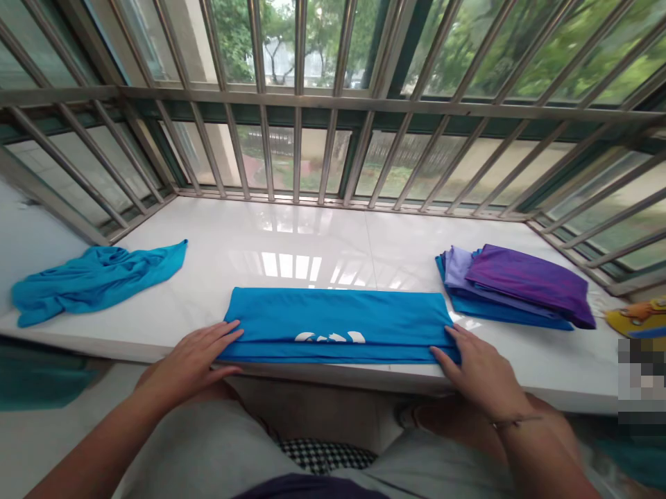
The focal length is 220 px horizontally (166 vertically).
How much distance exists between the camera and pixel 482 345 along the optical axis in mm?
454

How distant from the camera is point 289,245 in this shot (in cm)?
118.8

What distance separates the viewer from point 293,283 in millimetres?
1506

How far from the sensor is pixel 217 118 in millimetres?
590

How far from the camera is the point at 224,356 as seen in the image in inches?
16.12

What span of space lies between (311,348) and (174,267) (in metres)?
0.438

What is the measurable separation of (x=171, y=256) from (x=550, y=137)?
113.6 cm

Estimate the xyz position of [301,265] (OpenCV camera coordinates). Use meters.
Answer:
(-0.209, 0.130, 1.329)

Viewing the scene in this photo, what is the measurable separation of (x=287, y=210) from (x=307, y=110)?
0.452 metres

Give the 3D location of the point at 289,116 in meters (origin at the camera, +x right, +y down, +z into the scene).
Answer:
(-0.125, -0.499, 0.576)

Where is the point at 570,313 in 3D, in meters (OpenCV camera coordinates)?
(0.468, 0.168, 0.508)

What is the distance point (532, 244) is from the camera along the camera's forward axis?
2.803 ft

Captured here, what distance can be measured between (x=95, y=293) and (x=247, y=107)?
0.735 m

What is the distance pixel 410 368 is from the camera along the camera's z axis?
0.451 m

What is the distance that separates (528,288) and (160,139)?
1.207 metres

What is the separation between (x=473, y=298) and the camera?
22.35 inches

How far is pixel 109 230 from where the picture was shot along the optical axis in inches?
23.23

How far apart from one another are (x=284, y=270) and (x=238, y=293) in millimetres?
932
